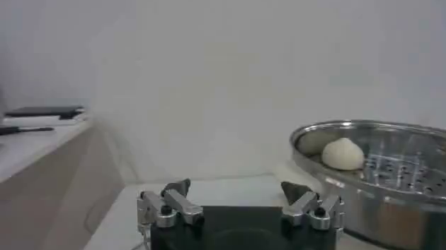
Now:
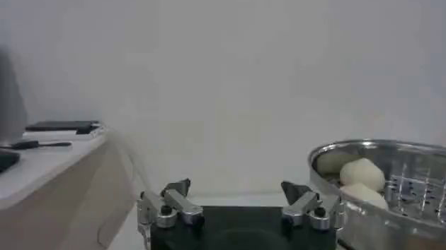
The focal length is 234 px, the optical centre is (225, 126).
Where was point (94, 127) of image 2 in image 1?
[78, 112]
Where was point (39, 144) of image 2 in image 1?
[20, 130]
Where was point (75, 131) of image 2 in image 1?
[58, 117]
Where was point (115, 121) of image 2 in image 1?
[99, 106]
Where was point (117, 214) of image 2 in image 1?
[105, 199]
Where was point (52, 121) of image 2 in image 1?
[33, 106]
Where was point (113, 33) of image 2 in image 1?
[93, 14]
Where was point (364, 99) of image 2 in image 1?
[347, 82]
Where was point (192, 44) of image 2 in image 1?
[176, 26]
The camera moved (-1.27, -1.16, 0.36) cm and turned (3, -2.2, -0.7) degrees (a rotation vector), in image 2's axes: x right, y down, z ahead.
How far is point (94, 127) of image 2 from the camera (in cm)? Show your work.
Same point in image 1: (78, 112)
Lens distortion: small
Corrected for the turn = (78, 112) rotated by (-3, 2.2, 0.7) degrees = (91, 123)
Shift in y = 123 − 127 = -4 px, too small to triangulate
Estimated depth ≈ 61.5 cm
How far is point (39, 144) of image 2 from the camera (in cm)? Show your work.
Same point in image 1: (20, 130)
Lens distortion: small
Corrected for the turn = (20, 130) rotated by (-3, 2.2, 0.7) degrees = (35, 140)
Shift in x = 35 − 39 = -4 px, too small to triangulate
Estimated depth ≈ 54.1 cm
